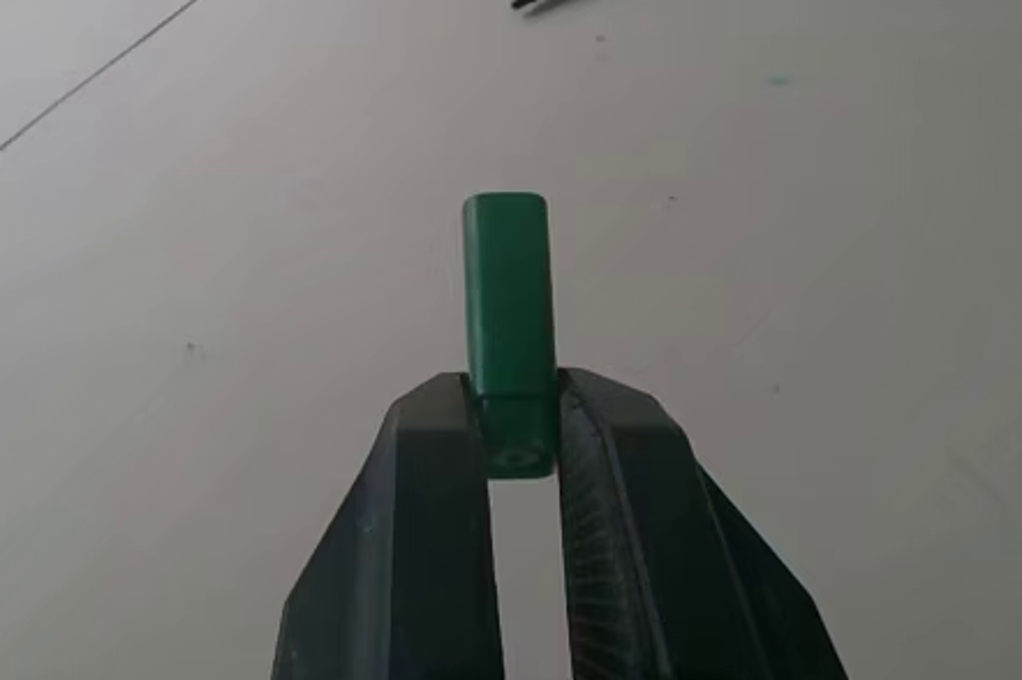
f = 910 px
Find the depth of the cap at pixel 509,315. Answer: about 10.0 centimetres
